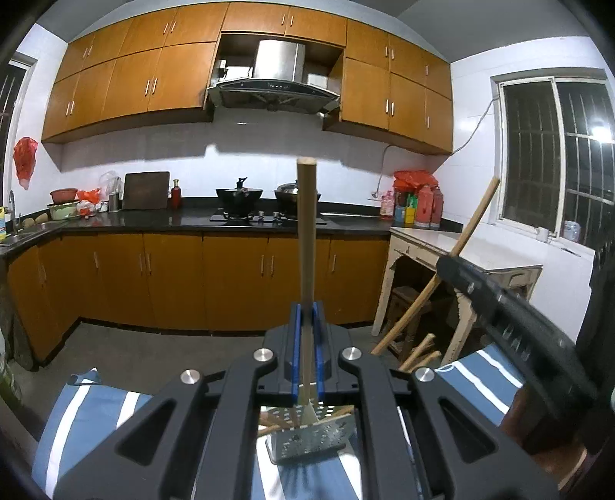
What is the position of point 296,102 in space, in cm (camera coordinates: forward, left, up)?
(143.5, 7.3, 105.2)

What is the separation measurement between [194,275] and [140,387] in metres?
0.751

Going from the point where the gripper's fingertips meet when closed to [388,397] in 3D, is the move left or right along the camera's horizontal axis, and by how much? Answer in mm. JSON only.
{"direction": "right", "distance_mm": 24}

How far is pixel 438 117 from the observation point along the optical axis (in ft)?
5.146

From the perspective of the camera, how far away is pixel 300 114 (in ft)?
5.509

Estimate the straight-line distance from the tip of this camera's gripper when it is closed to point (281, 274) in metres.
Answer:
1.301

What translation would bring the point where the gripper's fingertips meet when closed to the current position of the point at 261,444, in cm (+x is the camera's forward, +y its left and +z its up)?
(16.0, 7.6, -29.0)

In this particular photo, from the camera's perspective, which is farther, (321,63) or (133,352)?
(321,63)

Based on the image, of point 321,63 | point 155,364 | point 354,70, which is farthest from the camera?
point 321,63

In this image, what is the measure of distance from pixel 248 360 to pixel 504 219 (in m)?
1.964

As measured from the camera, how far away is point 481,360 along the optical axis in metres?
0.499

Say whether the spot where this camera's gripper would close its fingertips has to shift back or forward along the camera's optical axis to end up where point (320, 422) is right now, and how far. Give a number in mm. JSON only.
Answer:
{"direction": "forward", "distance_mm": 98}

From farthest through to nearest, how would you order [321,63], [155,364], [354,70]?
1. [321,63]
2. [354,70]
3. [155,364]

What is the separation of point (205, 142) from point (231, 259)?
3.222ft

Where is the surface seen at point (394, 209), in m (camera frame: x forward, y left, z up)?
(1.970, -0.776, 0.370)

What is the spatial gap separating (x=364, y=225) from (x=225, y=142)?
1.220m

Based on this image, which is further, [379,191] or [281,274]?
[379,191]

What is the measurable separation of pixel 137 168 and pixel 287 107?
130.3cm

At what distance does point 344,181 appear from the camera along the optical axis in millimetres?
1924

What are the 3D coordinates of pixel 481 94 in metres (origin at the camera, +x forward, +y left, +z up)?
(1.219, -1.446, 1.297)

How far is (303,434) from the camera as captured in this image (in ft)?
0.746

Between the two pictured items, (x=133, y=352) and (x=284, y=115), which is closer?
(x=133, y=352)

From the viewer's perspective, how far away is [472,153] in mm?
1477

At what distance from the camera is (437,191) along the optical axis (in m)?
1.806

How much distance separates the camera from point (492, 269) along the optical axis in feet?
2.430

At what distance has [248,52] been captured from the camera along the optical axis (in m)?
1.326

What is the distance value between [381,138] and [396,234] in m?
0.945
